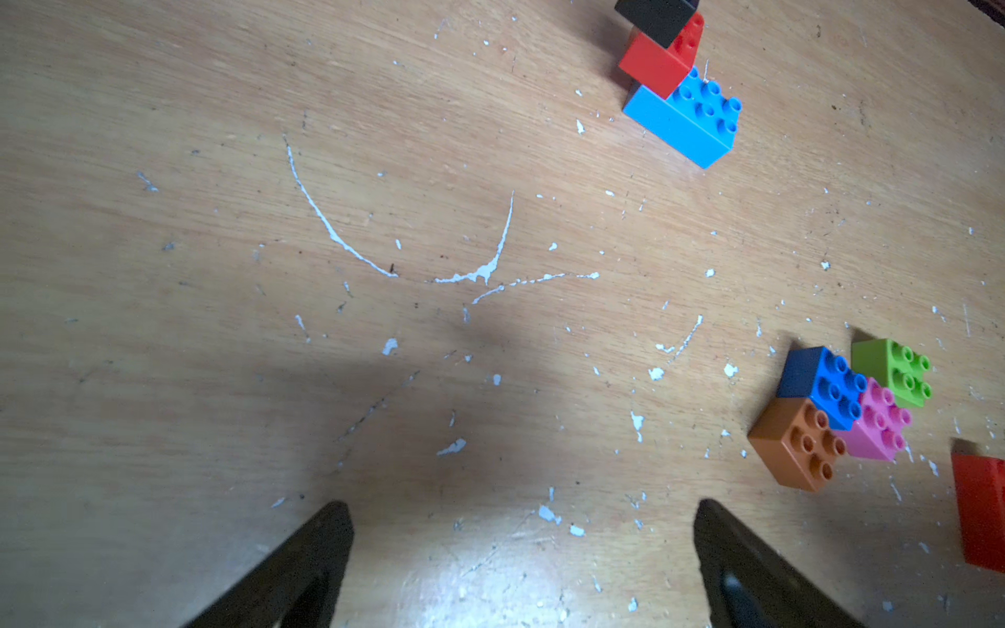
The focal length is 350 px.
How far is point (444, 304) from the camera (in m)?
0.153
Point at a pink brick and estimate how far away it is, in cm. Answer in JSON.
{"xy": [874, 439], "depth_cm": 19.5}
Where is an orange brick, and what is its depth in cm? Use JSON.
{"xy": [797, 446], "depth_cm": 17.4}
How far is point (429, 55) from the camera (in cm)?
17.4
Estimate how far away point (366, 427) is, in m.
0.134
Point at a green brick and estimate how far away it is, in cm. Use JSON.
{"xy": [884, 360], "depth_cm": 21.4}
